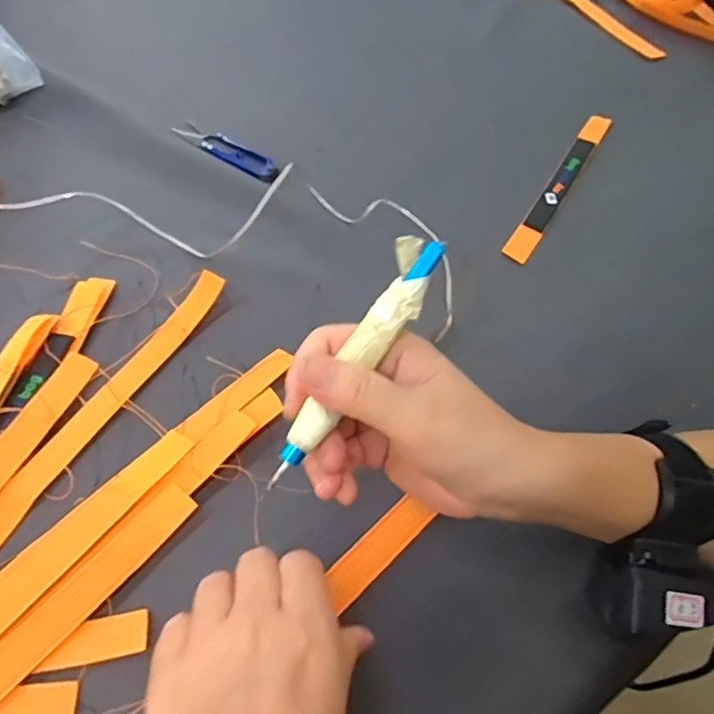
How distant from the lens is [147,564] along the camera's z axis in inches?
12.07

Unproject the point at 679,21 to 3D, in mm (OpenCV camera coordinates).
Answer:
(370, -385, 647)

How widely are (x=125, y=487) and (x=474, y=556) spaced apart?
0.20 meters

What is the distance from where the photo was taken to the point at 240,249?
43.0cm

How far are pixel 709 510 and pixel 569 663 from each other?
0.10 metres

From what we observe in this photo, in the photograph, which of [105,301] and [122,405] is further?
[105,301]

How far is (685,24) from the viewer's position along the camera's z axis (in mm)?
649

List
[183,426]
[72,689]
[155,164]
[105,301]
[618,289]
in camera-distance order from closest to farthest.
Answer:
[72,689], [183,426], [105,301], [155,164], [618,289]

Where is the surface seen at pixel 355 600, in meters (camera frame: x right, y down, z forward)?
(-0.001, 0.129, 0.299)

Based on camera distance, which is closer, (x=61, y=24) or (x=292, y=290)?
(x=292, y=290)

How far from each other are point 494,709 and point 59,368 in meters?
0.32

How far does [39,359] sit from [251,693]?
26.4cm

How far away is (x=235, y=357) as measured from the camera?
39.0 cm

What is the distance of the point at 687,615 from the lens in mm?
267

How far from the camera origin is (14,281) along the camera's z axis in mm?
415

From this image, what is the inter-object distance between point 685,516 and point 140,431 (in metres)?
0.31

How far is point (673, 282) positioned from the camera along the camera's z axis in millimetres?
1024

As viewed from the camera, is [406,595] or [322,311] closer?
[406,595]

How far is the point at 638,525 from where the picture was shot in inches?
10.75

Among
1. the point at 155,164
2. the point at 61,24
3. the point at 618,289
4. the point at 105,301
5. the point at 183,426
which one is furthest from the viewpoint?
the point at 618,289

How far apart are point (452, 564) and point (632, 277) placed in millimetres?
918

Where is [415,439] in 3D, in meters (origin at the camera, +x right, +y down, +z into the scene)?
(0.025, 0.035, 0.241)

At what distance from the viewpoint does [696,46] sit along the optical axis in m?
0.65
